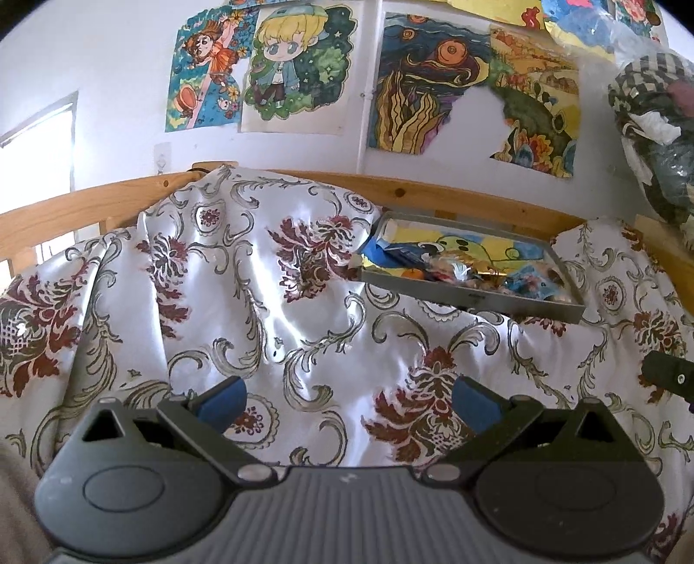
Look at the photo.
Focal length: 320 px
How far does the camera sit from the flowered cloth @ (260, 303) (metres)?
0.367
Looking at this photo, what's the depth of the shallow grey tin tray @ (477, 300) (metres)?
0.433
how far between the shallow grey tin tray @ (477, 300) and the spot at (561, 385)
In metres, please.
0.175
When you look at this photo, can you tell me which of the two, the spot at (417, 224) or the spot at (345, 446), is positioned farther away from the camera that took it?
spot at (417, 224)
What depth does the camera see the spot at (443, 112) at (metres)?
0.631
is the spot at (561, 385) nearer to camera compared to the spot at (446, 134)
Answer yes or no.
yes
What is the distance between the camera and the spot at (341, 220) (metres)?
0.529
